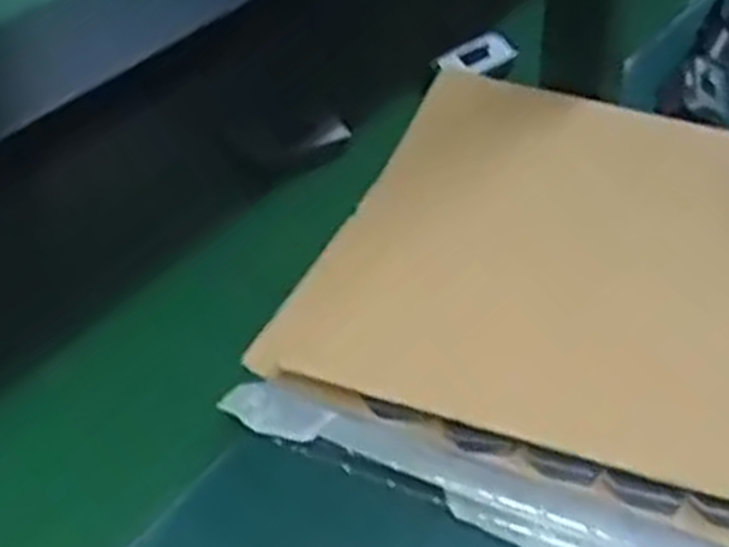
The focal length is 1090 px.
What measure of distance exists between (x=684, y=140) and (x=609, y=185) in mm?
53

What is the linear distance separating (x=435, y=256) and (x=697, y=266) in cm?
18.5

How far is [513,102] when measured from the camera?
708mm

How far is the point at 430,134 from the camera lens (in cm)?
74.2

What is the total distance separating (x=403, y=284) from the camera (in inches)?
31.22

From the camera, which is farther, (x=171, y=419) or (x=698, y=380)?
(x=698, y=380)

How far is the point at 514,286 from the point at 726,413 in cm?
16.4

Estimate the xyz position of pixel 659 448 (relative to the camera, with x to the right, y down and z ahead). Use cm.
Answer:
(20.8, 12.3, 77.5)

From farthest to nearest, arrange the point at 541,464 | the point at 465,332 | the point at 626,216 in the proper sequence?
the point at 465,332 → the point at 626,216 → the point at 541,464

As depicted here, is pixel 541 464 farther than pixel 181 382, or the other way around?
pixel 181 382

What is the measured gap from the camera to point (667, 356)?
734 millimetres

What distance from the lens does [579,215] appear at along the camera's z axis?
0.704 meters

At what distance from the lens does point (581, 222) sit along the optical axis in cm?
70.5

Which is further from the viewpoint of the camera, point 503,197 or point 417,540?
point 503,197

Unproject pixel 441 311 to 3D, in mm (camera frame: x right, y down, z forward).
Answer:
(56, 27, 791)

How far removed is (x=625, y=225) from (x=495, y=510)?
0.755 ft

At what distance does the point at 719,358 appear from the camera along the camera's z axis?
0.712 meters

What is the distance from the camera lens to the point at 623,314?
73.0 centimetres

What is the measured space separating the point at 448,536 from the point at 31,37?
2.294 feet

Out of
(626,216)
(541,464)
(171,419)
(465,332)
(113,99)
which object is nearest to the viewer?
(541,464)

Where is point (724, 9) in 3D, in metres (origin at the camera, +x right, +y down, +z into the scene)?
(0.300, -0.220, 0.897)

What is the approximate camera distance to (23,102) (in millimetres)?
1045

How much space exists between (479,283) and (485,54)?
0.202m
